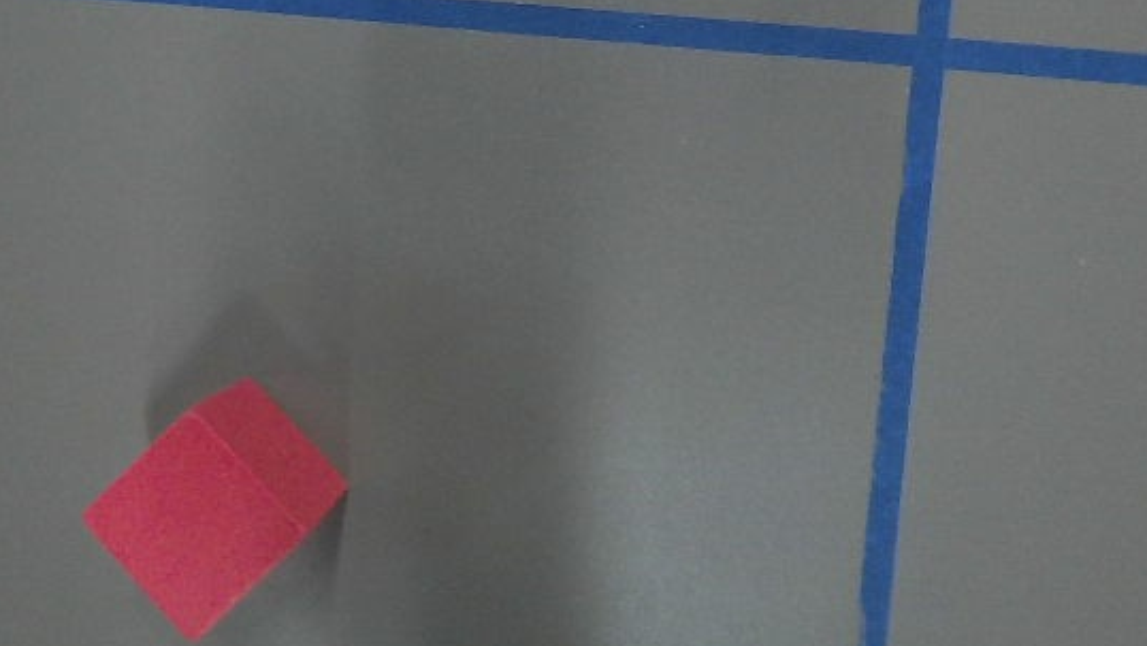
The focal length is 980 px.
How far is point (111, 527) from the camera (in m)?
0.290
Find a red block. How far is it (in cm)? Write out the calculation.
Pixel: (233, 487)
Opposite edges: (135, 579), (295, 426)
Apparent size = √((295 - 135)² + (579 - 426)²) = 221 px
True size ≈ 6.6 cm
Depth = focal length × true size / apparent size = 980 × 6.6 / 221 = 29.3 cm
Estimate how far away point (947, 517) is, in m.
0.319
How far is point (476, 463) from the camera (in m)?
0.332
